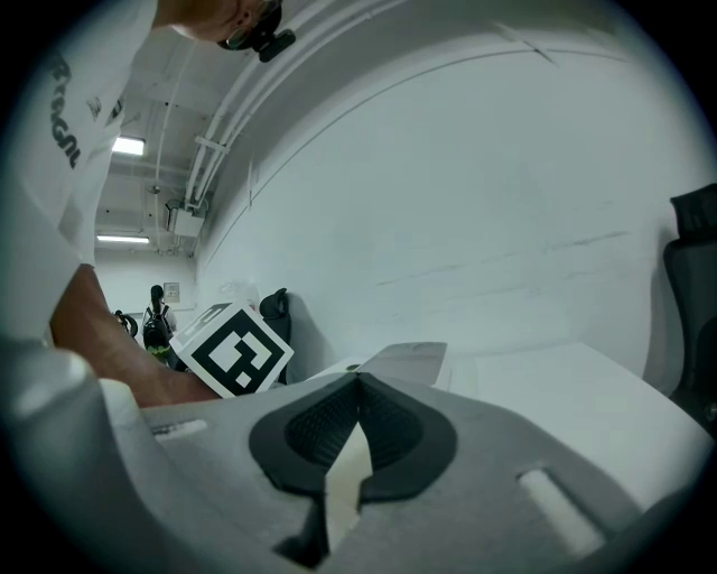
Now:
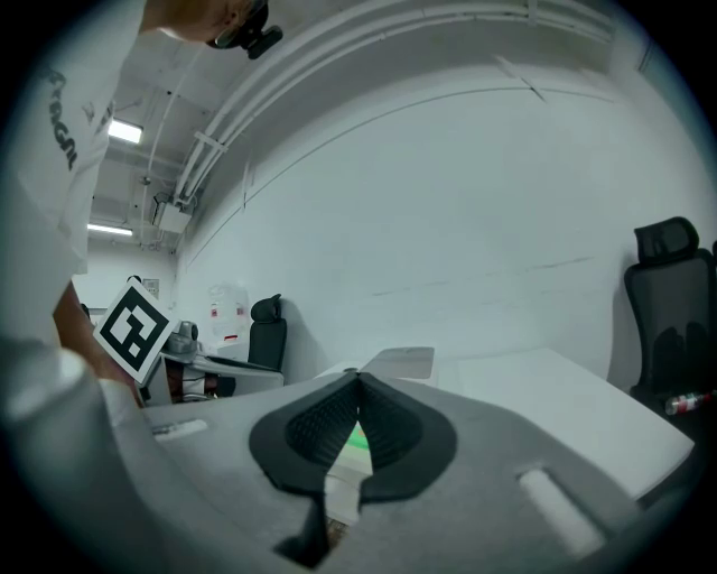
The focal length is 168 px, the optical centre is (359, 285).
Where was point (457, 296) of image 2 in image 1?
[474, 282]
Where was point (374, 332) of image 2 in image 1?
[381, 325]
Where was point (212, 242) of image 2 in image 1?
[224, 243]
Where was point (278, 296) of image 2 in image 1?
[283, 290]
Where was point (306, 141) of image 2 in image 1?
[304, 132]
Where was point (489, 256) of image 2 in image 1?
[509, 232]
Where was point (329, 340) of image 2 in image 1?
[336, 334]
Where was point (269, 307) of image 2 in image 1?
[274, 302]
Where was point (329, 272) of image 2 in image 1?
[333, 263]
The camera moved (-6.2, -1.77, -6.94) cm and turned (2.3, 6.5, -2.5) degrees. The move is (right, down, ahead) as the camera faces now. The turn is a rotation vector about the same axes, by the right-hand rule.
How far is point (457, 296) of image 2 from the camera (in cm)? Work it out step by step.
Match in image 1: (474, 282)
Lens distortion: too large to triangulate
Depth by eye ≈ 59.9 cm
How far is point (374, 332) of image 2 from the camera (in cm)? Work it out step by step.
Match in image 1: (381, 325)
Lens distortion: small
Without the rotation = (381, 325) rotated by (-2.3, -6.5, 2.5) degrees = (360, 332)
Disparity in x = 360 - 374 = -14 px
Pixels from centre = 360 - 359 = 1 px
Depth = (focal length × move right - pixels from centre × move ahead) / disparity = (168 × (-6.2) - 1 × (-6.94)) / (-14) = (-1041.6 - (-6.94)) / (-14) = -1034.66 / (-14) = 73.9 cm
